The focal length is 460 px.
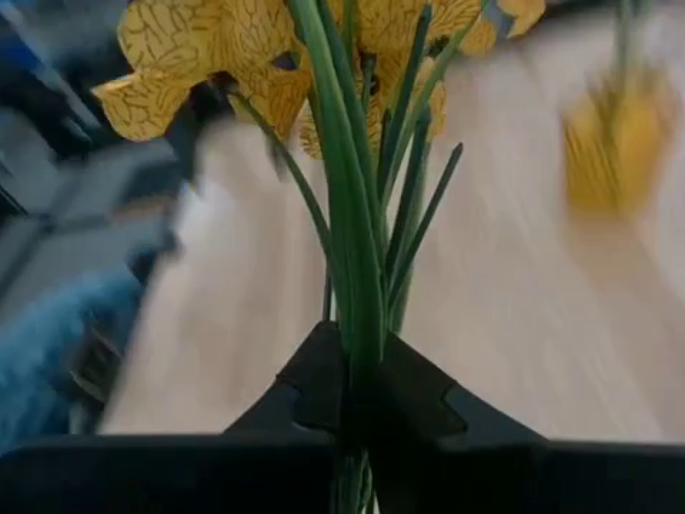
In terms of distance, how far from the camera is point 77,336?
355 millimetres

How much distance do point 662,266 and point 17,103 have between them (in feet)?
2.575

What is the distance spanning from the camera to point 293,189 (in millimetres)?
501

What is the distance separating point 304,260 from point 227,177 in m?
0.197

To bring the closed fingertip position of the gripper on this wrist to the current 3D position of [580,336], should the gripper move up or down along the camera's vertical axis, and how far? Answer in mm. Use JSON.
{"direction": "down", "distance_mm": 32}

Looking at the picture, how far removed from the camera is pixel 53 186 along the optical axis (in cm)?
253.9

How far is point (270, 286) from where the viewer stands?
408 mm

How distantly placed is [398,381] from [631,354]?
27.4 cm

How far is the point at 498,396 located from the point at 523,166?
0.228 m

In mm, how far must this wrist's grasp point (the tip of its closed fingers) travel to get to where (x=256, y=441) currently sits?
76

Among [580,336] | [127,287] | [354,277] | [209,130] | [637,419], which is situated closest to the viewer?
[354,277]

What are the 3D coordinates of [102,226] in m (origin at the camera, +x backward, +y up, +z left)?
(-2.091, 0.144, 1.136)

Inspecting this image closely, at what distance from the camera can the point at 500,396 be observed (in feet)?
0.960

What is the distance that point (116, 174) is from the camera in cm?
240.7

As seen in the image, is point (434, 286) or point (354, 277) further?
point (434, 286)

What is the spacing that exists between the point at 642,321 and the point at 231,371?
0.285 m

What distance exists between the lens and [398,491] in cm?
7.4

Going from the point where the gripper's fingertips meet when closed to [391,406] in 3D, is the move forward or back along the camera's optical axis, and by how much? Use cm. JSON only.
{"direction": "back", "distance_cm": 3.4}

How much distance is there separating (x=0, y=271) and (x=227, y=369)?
7.528 feet

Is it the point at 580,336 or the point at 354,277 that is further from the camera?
the point at 580,336

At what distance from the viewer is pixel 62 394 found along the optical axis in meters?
0.345

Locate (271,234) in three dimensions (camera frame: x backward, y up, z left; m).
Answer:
(-0.457, 0.022, 0.071)

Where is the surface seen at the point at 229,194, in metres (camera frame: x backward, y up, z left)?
(-0.528, 0.072, 0.133)

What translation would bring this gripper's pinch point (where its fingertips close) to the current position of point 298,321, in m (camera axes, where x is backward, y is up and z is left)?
(-0.262, -0.034, 0.039)

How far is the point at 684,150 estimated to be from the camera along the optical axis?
1.290 ft

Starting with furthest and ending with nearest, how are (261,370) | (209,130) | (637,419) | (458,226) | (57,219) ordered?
1. (57,219)
2. (209,130)
3. (458,226)
4. (261,370)
5. (637,419)

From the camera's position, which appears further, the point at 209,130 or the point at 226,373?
the point at 209,130
